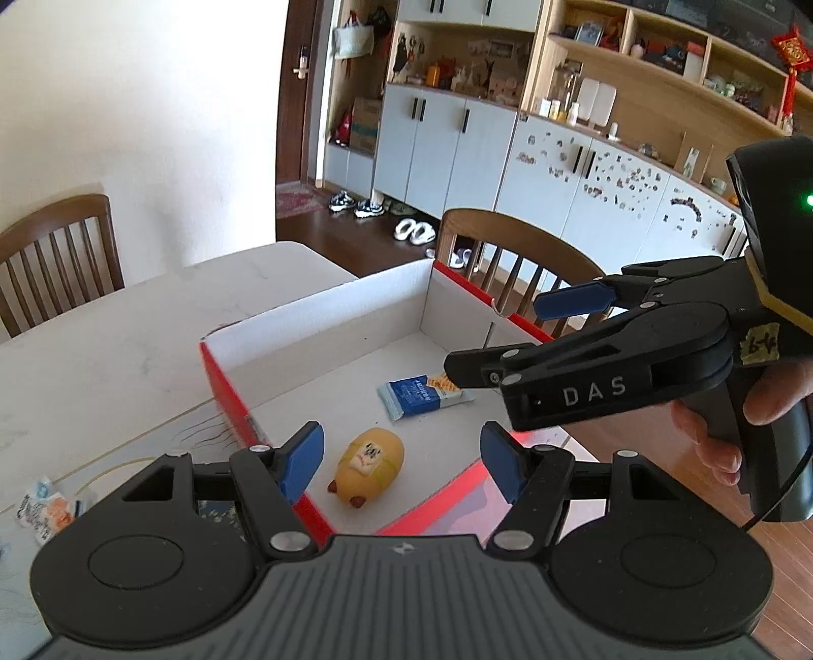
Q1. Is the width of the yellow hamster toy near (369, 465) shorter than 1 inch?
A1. No

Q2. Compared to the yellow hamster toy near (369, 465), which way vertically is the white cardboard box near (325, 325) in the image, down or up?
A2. up

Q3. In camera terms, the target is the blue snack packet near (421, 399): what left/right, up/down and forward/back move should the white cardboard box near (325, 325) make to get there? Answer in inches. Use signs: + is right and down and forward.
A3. (3.8, 3.0, 0.6)

